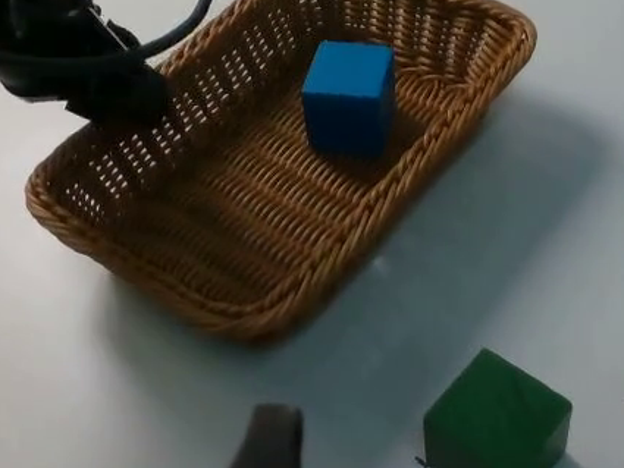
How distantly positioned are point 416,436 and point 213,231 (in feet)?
0.602

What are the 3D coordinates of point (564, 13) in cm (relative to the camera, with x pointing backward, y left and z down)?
(-66.9, -18.6, -16.3)

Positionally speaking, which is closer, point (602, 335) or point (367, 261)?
point (602, 335)

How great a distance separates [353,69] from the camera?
55.9 centimetres

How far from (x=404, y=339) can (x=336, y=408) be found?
5.6 centimetres

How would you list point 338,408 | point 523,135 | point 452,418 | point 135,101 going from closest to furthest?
1. point 452,418
2. point 338,408
3. point 135,101
4. point 523,135

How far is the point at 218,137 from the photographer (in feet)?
2.009

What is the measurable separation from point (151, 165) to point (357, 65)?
0.485 ft

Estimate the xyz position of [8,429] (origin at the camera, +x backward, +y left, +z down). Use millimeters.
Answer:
(-493, 167, 108)

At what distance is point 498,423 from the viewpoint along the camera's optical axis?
0.408 m

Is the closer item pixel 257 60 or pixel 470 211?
pixel 470 211

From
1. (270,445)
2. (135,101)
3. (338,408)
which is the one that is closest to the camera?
(270,445)

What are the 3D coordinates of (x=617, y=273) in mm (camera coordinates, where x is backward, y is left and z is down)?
(-515, -173, 22)

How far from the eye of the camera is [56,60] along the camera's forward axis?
1.471 feet

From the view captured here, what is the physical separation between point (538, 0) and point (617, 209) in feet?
0.692

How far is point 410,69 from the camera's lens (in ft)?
2.088

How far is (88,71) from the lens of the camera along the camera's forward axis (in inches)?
17.92

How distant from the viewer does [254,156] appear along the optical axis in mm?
598

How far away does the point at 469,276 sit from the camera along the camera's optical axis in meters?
0.525

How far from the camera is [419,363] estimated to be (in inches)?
19.34

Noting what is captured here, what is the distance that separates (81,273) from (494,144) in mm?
279

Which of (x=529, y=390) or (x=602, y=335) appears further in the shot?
(x=602, y=335)

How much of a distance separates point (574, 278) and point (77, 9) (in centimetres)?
31.1
